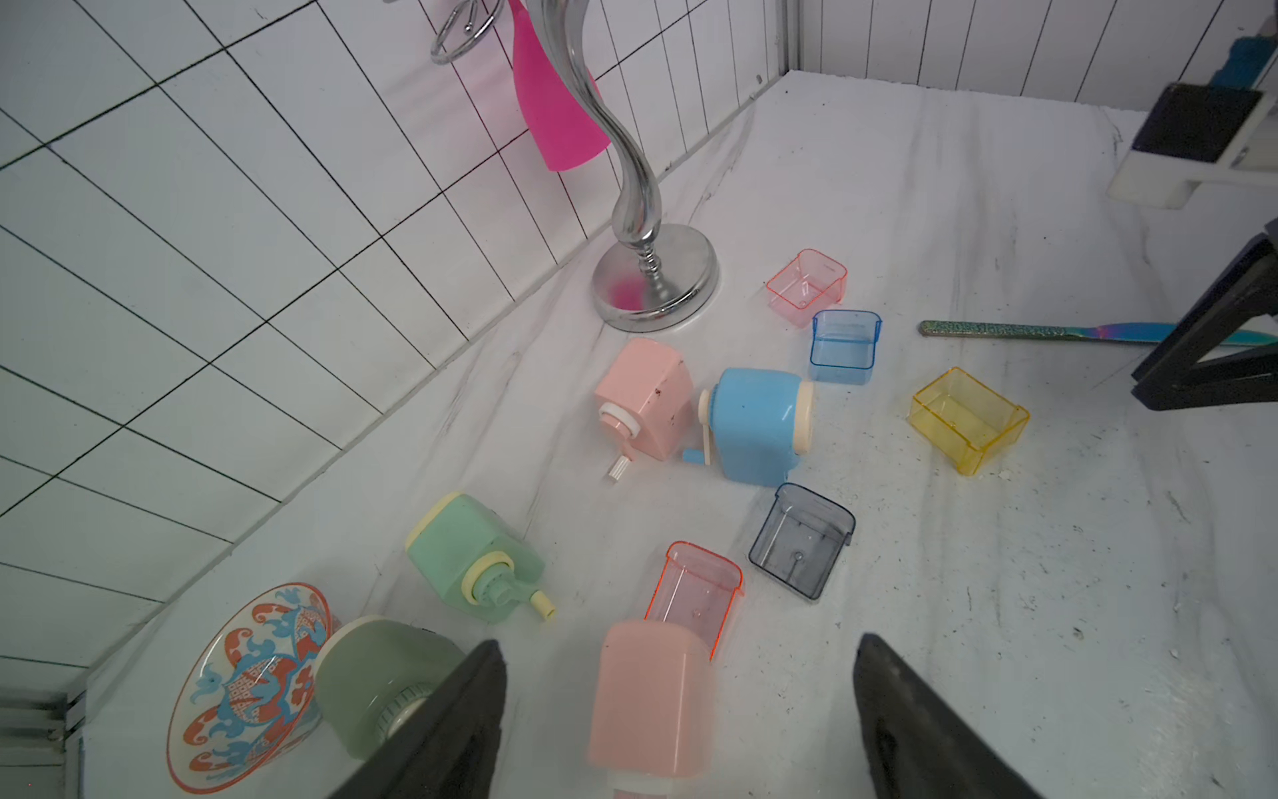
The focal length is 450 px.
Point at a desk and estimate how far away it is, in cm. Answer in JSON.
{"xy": [1038, 553], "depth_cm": 28.5}
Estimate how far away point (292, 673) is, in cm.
35.3
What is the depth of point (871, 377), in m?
0.383
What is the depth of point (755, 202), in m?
0.552
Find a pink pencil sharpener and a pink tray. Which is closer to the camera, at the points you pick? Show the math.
Pink pencil sharpener: at (650, 692), depth ≈ 22.5 cm
Pink tray: at (695, 595), depth ≈ 32.0 cm
Compare the depths: 22.5 < 32.0
Closer to the camera: pink pencil sharpener
